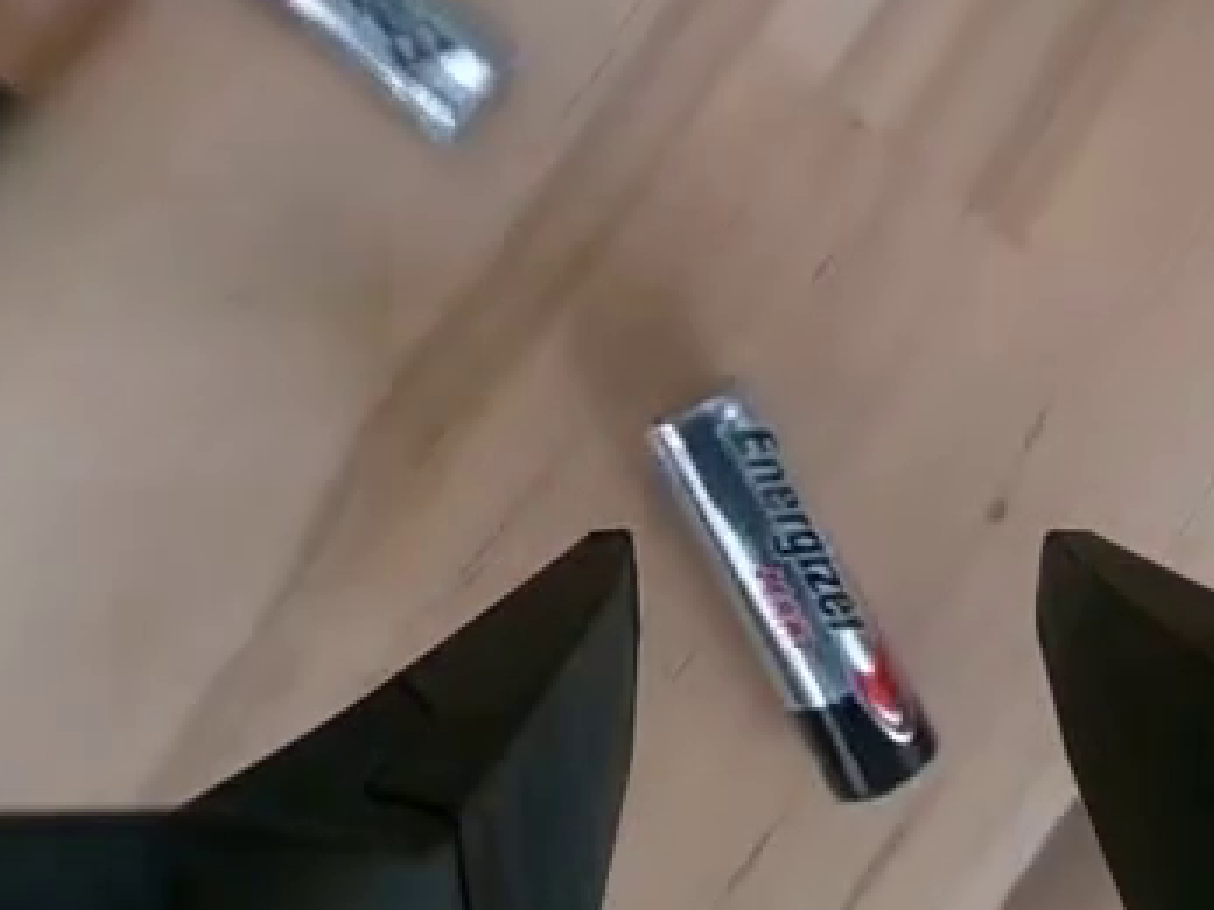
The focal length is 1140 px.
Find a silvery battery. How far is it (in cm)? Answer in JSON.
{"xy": [799, 596], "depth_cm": 13.0}
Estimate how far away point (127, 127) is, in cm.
12.5
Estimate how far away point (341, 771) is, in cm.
6.3
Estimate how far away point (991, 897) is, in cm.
14.6
